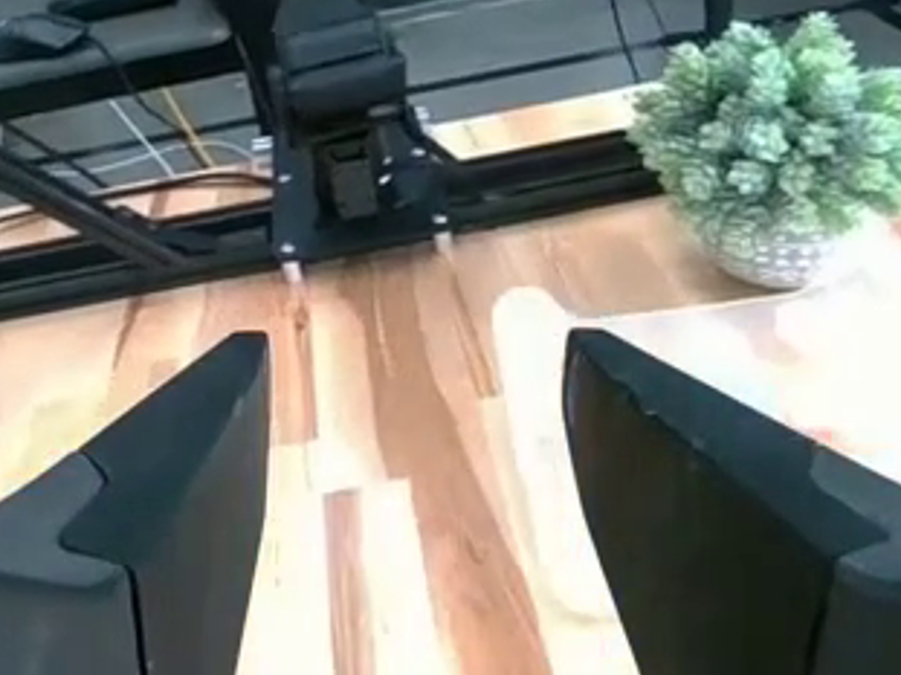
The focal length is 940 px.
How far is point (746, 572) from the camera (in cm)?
6.7
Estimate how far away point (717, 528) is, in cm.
7.1
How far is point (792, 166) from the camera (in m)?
0.477
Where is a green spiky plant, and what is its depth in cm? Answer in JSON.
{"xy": [774, 131], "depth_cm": 47.9}
